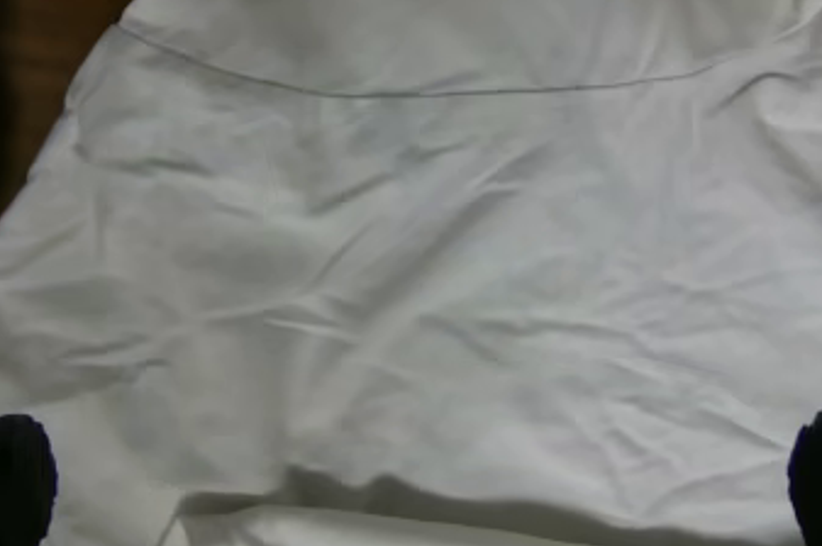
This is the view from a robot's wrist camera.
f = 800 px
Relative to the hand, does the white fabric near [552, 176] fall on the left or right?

Right.

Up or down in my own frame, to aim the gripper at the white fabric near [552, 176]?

Down.

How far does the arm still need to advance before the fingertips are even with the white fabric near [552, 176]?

153 millimetres.

